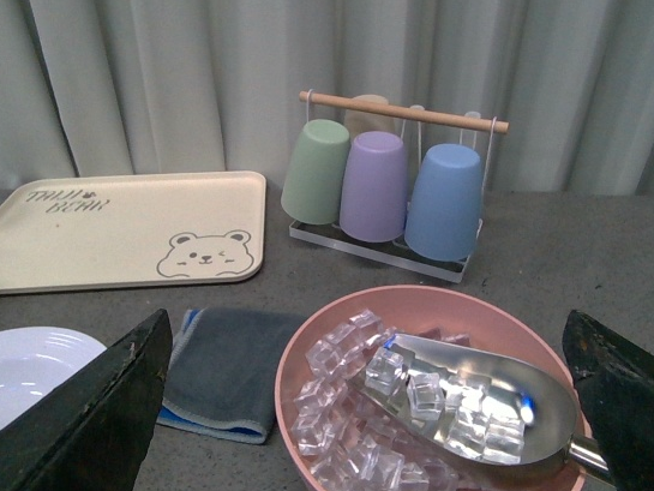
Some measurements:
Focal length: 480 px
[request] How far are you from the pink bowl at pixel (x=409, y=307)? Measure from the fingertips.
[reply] 12.2 in
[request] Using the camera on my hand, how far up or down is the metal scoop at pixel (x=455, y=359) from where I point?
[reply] down by 7.7 in
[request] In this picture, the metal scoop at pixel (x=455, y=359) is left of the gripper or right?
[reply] right
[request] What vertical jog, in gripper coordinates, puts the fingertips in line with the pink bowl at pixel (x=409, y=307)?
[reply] down by 7.8 in
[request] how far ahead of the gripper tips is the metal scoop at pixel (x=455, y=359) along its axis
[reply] 6.8 in
